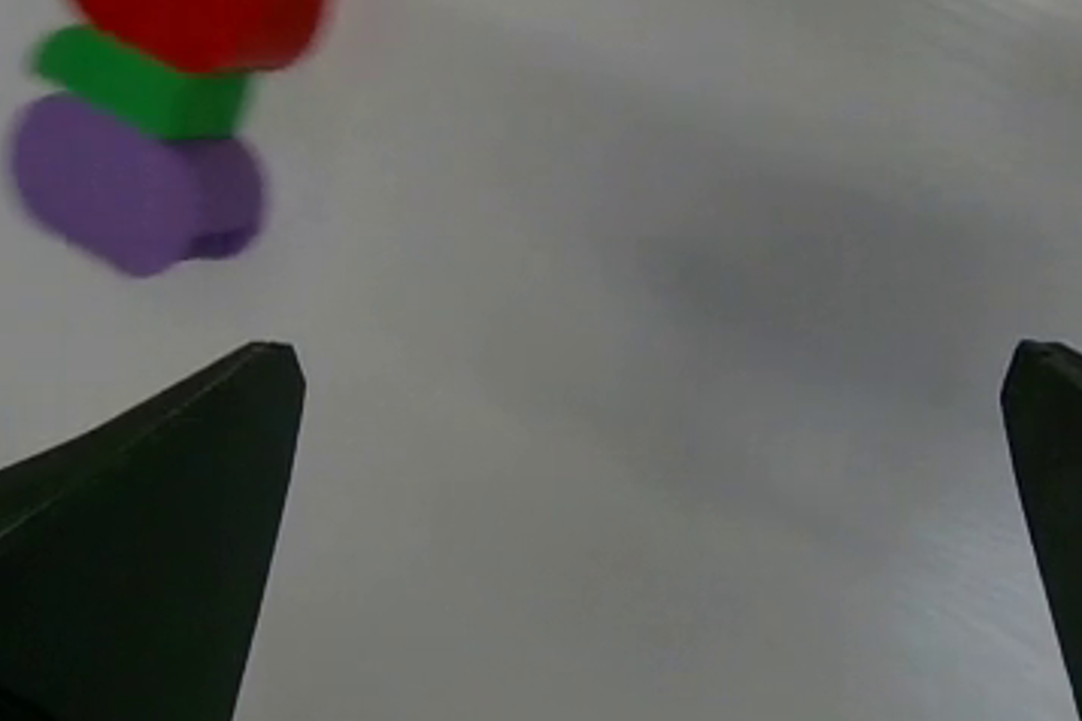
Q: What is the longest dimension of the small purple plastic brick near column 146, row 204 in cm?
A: 6.8
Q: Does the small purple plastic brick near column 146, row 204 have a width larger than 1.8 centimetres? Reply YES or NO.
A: YES
